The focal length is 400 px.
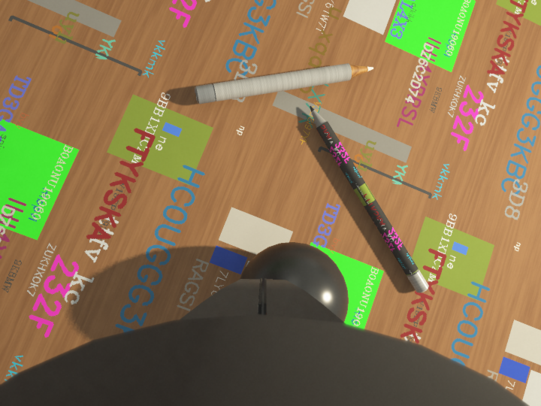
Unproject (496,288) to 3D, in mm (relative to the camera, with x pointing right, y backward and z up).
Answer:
(142, -254, -54)

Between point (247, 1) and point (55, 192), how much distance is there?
15.9 centimetres

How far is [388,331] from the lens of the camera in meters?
0.241

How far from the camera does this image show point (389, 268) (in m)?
0.245

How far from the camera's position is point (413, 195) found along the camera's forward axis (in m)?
0.251

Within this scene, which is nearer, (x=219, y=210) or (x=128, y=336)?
(x=128, y=336)

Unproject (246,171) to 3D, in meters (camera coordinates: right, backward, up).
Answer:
(-0.014, -0.238, 0.019)

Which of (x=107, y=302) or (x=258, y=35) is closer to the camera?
(x=107, y=302)

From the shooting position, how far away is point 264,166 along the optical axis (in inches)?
9.43

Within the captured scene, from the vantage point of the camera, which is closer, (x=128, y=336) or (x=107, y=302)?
(x=128, y=336)

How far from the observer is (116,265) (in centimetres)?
22.3

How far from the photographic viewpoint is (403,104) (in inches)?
10.06

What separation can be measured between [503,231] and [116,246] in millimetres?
236

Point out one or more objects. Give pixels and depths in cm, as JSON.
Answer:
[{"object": "pen", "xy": [370, 203], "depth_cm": 23.8}]

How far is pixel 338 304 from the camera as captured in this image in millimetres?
187

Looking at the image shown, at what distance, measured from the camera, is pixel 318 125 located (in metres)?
0.240

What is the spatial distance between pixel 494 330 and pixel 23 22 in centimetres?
33.3

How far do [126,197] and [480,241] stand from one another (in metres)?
0.217
